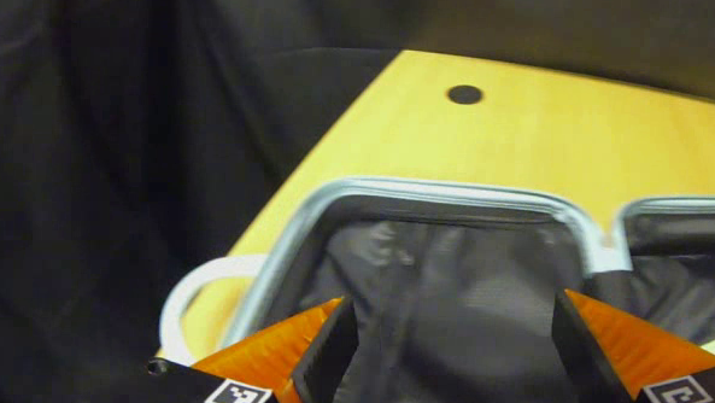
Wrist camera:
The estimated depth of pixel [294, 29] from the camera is 62 centimeters.
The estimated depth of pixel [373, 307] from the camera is 27 centimeters.
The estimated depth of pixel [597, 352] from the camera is 9 centimeters.
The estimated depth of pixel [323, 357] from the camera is 11 centimeters.
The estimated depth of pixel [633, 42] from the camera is 41 centimeters.
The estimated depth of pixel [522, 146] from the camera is 41 centimeters.
